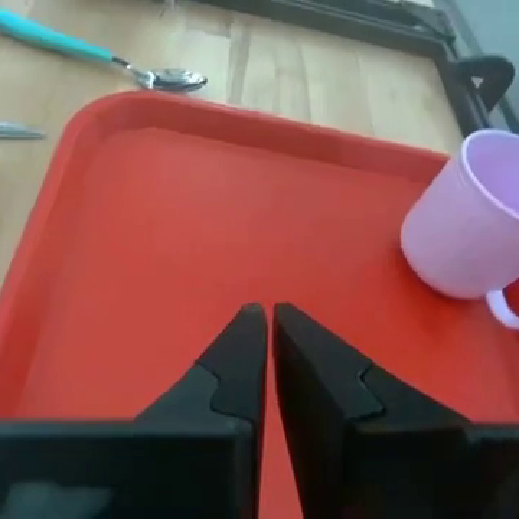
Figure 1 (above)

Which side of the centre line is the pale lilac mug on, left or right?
right
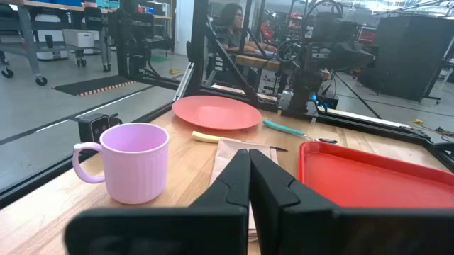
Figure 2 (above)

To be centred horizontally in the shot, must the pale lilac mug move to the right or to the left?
right
